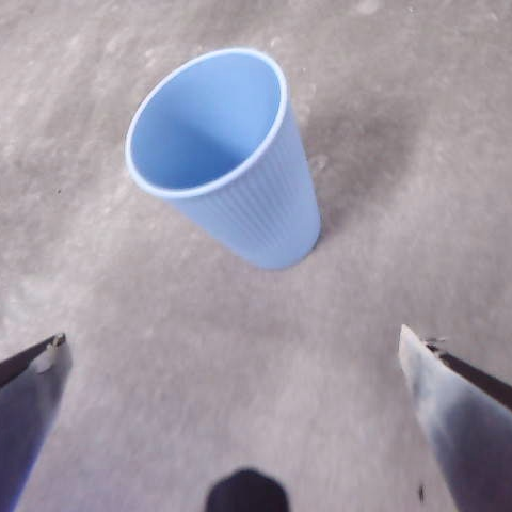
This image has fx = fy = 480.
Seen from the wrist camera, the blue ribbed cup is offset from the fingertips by 1.5 cm to the left.
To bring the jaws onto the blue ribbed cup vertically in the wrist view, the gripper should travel 3.0 cm up.
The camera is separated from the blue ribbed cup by 27.9 cm.
